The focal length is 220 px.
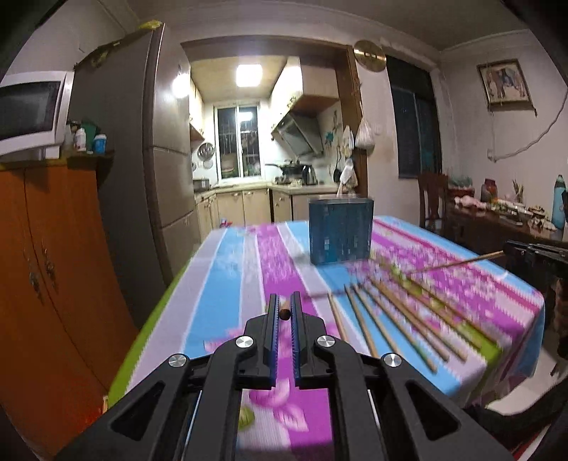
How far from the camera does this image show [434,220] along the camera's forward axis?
1.819 m

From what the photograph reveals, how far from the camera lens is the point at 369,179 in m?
1.639

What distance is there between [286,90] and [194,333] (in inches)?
102.13

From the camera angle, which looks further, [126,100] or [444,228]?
[444,228]

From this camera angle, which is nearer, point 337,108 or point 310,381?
point 310,381

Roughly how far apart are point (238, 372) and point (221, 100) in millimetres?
3975

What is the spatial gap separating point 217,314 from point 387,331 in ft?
0.841

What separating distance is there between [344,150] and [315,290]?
166.1cm

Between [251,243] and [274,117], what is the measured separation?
2896 millimetres

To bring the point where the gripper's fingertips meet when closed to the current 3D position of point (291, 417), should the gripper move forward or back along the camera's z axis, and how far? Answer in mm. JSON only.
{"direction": "forward", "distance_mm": 24}

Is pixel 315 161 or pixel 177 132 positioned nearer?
pixel 177 132

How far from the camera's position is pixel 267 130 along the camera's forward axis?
3.421m

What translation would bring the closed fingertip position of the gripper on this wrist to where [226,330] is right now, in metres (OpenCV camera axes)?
(-0.080, 0.092, 0.155)

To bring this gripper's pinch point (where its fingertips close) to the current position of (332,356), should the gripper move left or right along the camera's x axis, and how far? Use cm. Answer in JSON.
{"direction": "right", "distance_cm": 1.8}

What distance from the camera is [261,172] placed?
367.3cm

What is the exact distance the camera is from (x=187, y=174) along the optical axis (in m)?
1.172

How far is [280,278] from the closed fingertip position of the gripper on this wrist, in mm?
305

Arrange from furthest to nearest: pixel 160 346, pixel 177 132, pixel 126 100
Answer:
pixel 177 132 > pixel 126 100 > pixel 160 346

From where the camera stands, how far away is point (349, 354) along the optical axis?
68mm

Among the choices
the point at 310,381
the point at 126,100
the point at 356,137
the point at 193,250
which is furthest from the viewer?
the point at 356,137

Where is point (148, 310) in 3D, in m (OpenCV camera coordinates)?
(-0.666, 0.340, 0.896)

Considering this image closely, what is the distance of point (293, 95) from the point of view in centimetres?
188.5

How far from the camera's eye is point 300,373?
6.5cm

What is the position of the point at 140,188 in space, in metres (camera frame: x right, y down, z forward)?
(-0.601, -0.223, 0.759)

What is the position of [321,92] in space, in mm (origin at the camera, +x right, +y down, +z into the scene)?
(353, -1361, 1638)

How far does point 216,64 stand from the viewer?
1.820 m

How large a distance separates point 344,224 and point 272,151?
11.204 ft
